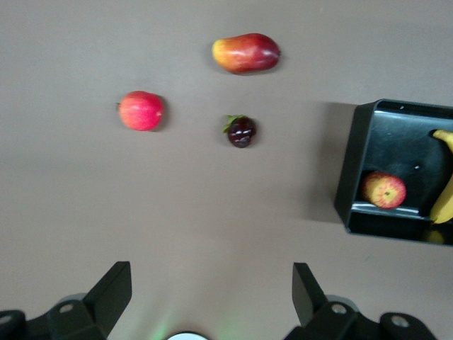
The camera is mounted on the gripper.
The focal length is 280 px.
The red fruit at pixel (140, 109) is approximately eight centimetres in width.
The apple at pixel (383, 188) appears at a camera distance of fifty-one centimetres.
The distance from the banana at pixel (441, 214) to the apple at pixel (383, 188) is sixteen centimetres.
